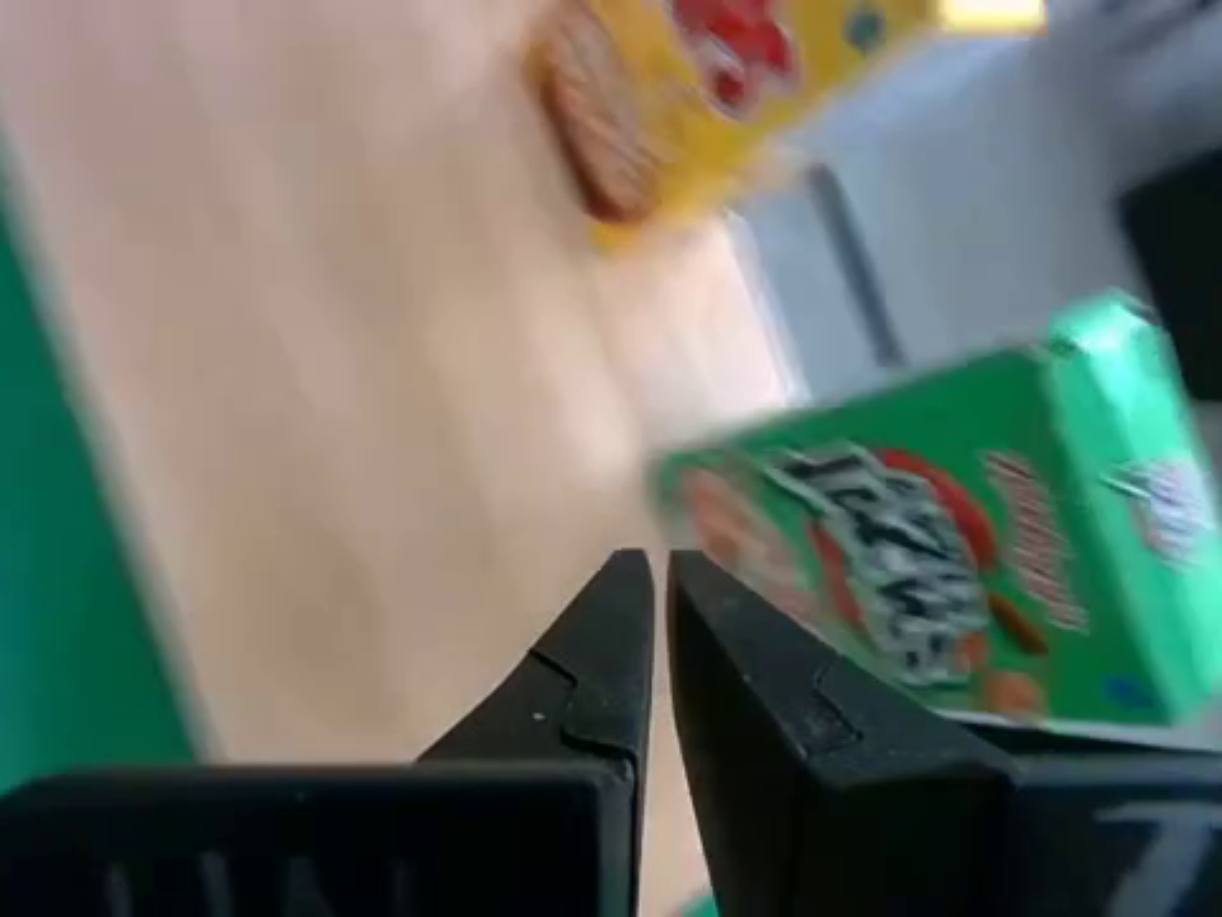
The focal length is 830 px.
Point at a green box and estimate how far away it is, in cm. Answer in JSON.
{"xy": [971, 518], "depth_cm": 16.6}
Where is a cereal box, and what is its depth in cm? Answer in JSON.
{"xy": [670, 77], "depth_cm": 20.4}
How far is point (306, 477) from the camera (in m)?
0.198
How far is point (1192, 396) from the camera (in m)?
2.030
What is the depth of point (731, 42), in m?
0.186
